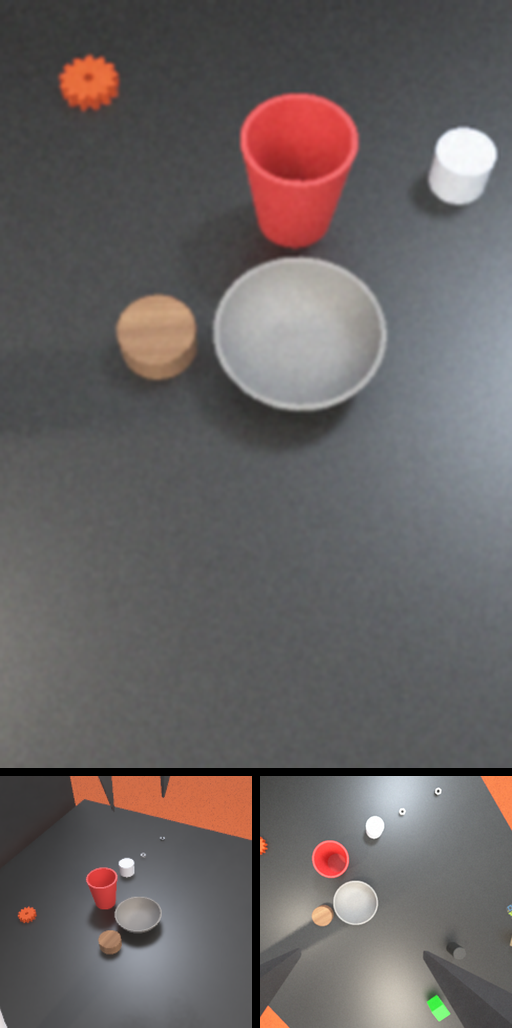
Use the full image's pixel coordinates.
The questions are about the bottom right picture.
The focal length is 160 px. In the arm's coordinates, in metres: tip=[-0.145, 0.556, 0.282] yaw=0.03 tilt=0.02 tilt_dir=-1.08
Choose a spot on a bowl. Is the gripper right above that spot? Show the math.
Bowl: at (355, 902)
Going straight down, the gripper lands at: (362, 899)
Offset right in the picture ≈ -0.017 m
Offset up in the picture ≈ -0.007 m
Picture right, in the arm's axes = (cos(yaw), sin(yaw)) = (cos(0.03), sin(0.03)) = (1.000, 0.030)
Picture up, in the arm's axes = (-sin(yaw), cos(yaw)) = (-0.030, 1.000)
Move = offset right * picture right + offset up * picture up = -0.017 * (1.000, 0.030) + (-0.007) * (-0.030, 1.000) = (-0.017, -0.008) m
Target = tip + move = (-0.145, 0.556) + (-0.017, -0.008) = (-0.162, 0.548) m
Length of the move = sqrt((-0.017)^2 + (-0.008)^2) = 0.019 m
Lined up (within 0.02 m)? 0.019 < 0.02, so yes
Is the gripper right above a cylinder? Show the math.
Cylinder: at (322, 915)
Going straight down, the gripper lands at: (362, 899)
Offset right in the picture ≈ -0.098 m
Offset up in the picture ≈ -0.039 m
Picture right, in the arm's axes = (cos(yaw), sin(yaw)) = (cos(0.03), sin(0.03)) = (1.000, 0.030)
Picture up, in the arm's axes = (-sin(yaw), cos(yaw)) = (-0.030, 1.000)
Move = offset right * picture right + offset up * picture up = -0.098 * (1.000, 0.030) + (-0.039) * (-0.030, 1.000) = (-0.097, -0.042) m
Target = tip + move = (-0.145, 0.556) + (-0.097, -0.042) = (-0.242, 0.514) m
Length of the move = sqrt((-0.097)^2 + (-0.042)^2) = 0.106 m
Lined up (within 0.02 m)? 0.106 >= 0.02, so no
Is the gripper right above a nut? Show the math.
Nut: at (402, 813)
Going straight down, the gripper lands at: (362, 899)
Offset right in the picture ≈ 0.091 m
Offset up in the picture ≈ 0.210 m
Picture right, in the arm's axes = (cos(yaw), sin(yaw)) = (cos(0.03), sin(0.03)) = (1.000, 0.030)
Picture up, in the arm's axes = (-sin(yaw), cos(yaw)) = (-0.030, 1.000)
Move = offset right * picture right + offset up * picture up = 0.091 * (1.000, 0.030) + 0.210 * (-0.030, 1.000) = (0.085, 0.213) m
Target = tip + move = (-0.145, 0.556) + (0.085, 0.213) = (-0.060, 0.769) m
Length of the move = sqrt(0.085^2 + 0.213^2) = 0.229 m
Lined up (within 0.02 m)? 0.229 >= 0.02, so no
